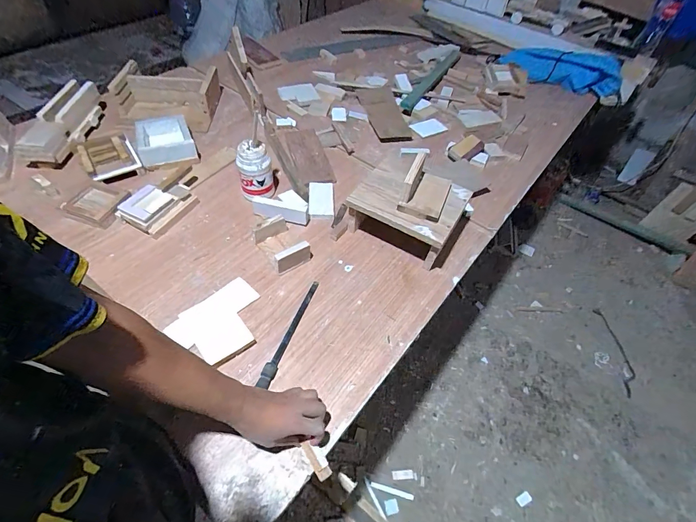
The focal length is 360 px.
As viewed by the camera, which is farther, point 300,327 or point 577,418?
point 577,418

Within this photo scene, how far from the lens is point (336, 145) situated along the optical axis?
1028mm

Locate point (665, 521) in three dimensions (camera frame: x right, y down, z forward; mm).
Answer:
(1019, 837, 1146)

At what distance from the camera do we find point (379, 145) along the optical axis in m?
1.07

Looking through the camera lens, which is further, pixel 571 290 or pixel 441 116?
pixel 571 290

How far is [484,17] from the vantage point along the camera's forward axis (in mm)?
1617

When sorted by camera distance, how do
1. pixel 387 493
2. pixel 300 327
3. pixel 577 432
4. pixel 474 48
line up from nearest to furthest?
pixel 300 327 < pixel 387 493 < pixel 577 432 < pixel 474 48

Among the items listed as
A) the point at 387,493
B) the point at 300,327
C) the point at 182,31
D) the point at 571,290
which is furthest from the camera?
the point at 182,31

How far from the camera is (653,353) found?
1542mm

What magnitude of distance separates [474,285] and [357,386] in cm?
122.6

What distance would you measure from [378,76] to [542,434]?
1.40 meters

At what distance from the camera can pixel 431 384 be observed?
4.528ft

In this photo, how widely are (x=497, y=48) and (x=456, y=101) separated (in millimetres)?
475

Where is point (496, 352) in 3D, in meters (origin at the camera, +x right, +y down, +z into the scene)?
(0.610, 0.377, 1.471)

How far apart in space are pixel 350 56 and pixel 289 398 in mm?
1195

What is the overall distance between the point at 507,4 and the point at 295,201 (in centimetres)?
148.2

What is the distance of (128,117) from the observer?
1.03m

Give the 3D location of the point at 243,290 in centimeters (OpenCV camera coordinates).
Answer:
(-21.2, 5.9, 72.0)

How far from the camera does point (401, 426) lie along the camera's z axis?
129.2cm

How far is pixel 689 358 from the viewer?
1.56 m

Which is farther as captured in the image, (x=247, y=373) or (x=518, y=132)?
(x=518, y=132)

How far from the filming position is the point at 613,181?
2.12 meters

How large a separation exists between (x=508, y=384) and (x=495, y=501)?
41.1cm
